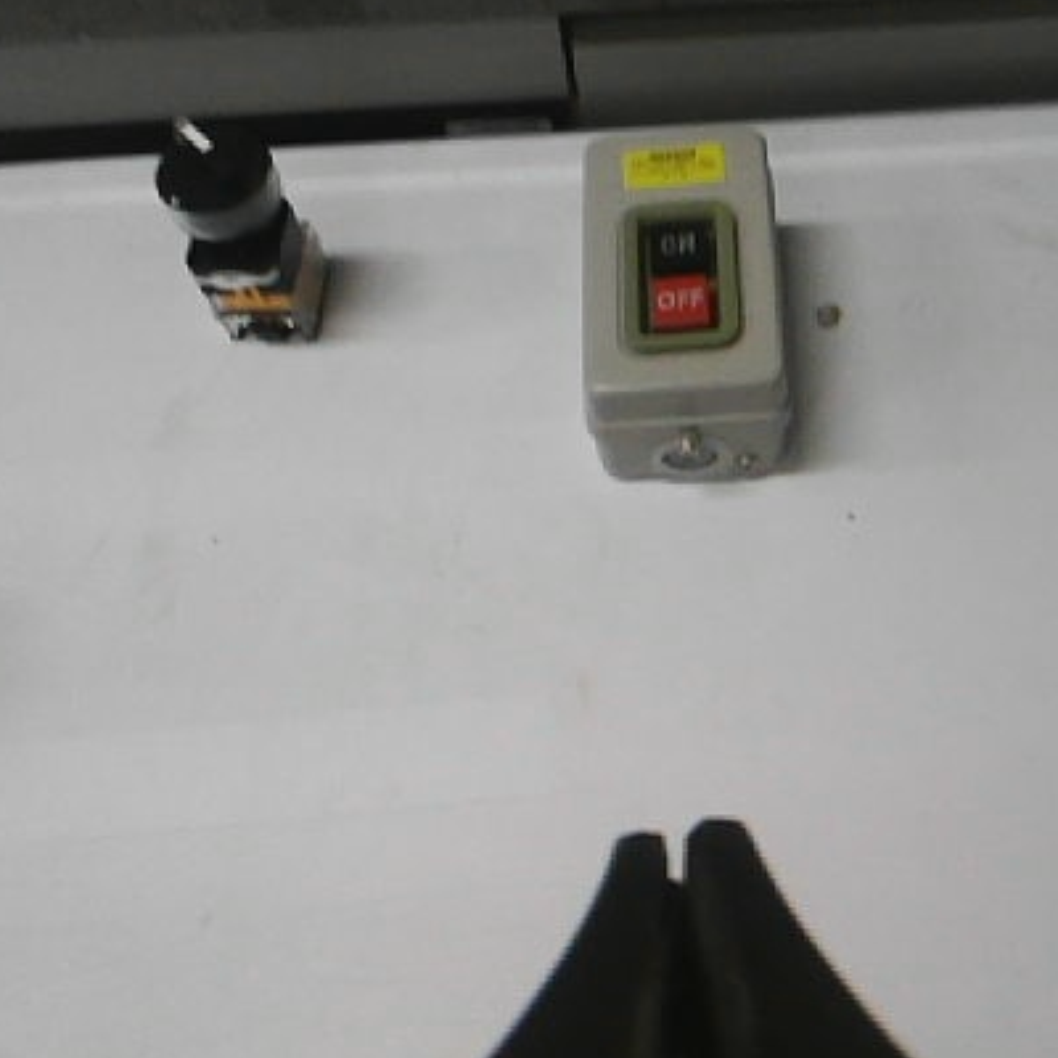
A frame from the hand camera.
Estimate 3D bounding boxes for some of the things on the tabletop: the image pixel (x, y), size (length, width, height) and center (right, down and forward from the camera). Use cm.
1. gray switch box: [686, 374]; [9.7, 5.5, 5.3]; [4.8, -6.6, 39.8] cm

